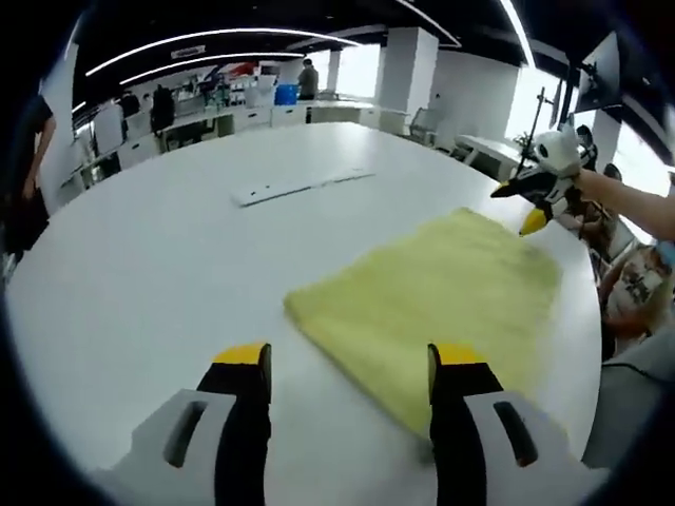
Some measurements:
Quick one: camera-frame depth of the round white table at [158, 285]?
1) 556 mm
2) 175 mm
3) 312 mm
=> 2
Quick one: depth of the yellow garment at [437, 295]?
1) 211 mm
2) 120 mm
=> 1
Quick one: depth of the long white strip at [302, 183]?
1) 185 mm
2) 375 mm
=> 2
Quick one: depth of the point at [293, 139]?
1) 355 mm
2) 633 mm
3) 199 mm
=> 2
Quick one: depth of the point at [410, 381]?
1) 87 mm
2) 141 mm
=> 2
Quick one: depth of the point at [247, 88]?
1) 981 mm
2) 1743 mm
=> 2
